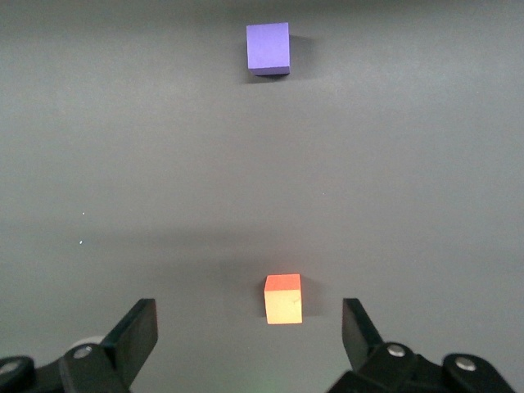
If you slide a card upward over the picture from the bottom, which of the orange block at pixel (284, 299) or the purple block at pixel (269, 48) disappears sooner?
the orange block

In top-left-origin pixel coordinates, is the y of the purple block at pixel (269, 48) minus the y of the orange block at pixel (284, 299) negative or positive?
negative

